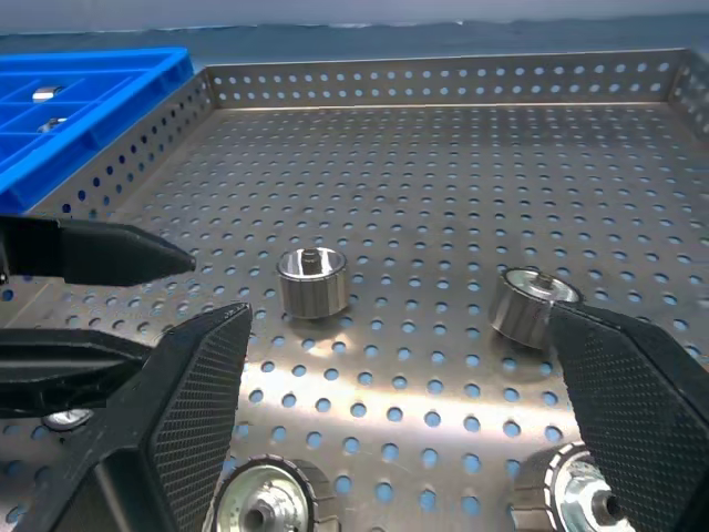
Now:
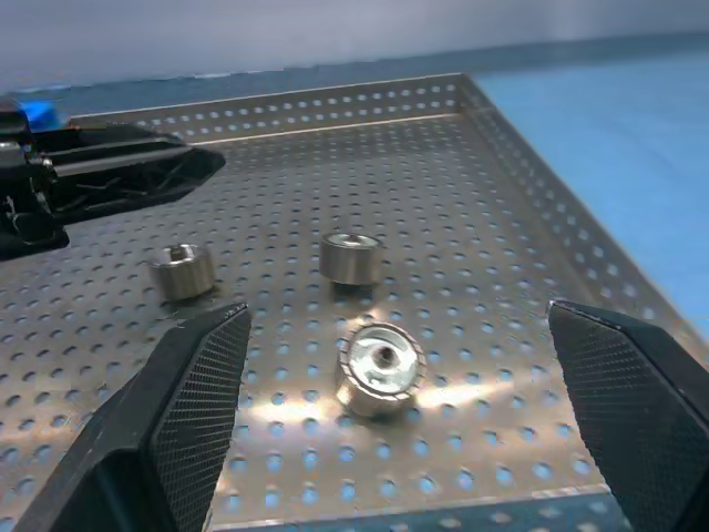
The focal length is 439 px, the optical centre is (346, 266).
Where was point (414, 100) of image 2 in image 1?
[607, 79]
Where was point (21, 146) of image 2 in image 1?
moved
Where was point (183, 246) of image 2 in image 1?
[316, 251]
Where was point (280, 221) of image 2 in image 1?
[430, 225]
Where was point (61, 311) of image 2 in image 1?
[176, 301]
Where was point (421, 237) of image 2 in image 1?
[620, 283]
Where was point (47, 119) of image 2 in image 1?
[183, 67]
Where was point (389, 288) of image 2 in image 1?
hidden
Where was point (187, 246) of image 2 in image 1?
[321, 251]
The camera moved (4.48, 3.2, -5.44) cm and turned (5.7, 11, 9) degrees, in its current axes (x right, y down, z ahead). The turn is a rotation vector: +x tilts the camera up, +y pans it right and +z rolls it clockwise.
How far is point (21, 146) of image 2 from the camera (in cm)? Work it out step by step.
Same point in image 1: it moved, so can't triangulate
Depth by eye ≈ 17.7 cm
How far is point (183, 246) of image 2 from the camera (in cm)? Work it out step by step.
Same point in image 1: (316, 251)
Lens distortion: small
Corrected for the turn = (316, 251) rotated by (-5.7, -11, -9) degrees = (231, 307)
Parallax in y = 307 - 246 = 61 px
Pixels from centre = 307 - 266 = 41 px
Depth = (focal length × move down - pixels from centre × move ahead) / parallax = (439 × 3.2 - 41 × (-5.44)) / 61 = (1404.8 - (-223.04)) / 61 = 1627.84 / 61 = 26.7 cm
